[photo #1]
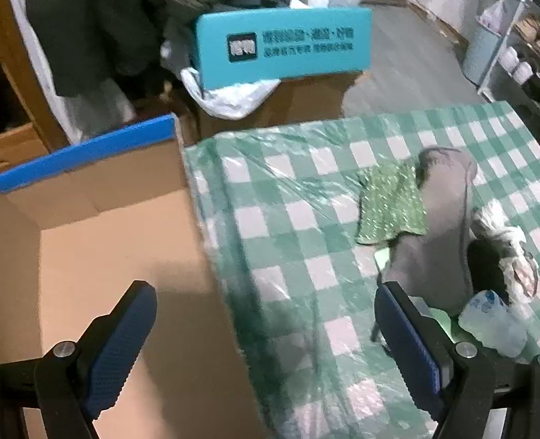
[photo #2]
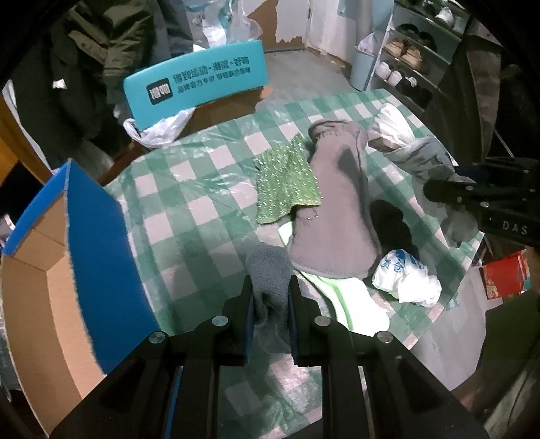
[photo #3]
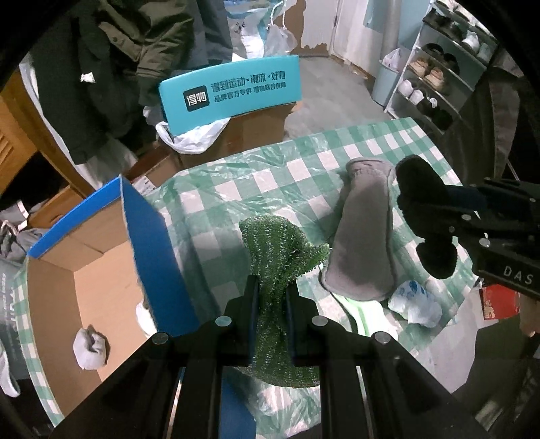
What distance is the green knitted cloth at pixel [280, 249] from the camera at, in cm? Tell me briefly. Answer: Close to 11.2 cm.
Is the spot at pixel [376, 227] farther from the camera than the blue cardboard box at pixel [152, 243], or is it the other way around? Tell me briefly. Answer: It's the spot at pixel [376, 227].
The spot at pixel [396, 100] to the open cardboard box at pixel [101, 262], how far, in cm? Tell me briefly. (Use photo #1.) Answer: Somewhere around 106.1 cm.
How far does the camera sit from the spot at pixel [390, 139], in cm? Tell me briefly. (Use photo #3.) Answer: It's roughly 35.9 cm from the lens.
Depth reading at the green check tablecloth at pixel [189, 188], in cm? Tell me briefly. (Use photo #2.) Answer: That's 24.8 cm.
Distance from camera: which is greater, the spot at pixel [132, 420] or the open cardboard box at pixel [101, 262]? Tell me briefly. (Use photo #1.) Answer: That would be the open cardboard box at pixel [101, 262].
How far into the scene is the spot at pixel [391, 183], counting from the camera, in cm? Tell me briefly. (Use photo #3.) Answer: Estimated at 28.0 cm.
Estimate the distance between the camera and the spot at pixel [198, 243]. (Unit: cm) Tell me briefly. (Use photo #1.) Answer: Depth: 32.6 cm.
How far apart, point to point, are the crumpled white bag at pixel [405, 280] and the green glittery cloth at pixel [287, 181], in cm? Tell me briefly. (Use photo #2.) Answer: About 16.5 cm, straight-line.
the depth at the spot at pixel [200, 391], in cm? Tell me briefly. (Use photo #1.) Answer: Roughly 25.5 cm from the viewpoint.
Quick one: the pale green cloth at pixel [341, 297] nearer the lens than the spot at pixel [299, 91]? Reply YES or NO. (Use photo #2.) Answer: YES
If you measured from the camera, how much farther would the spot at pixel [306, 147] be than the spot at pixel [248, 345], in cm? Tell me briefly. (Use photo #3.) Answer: Close to 25.6 cm.
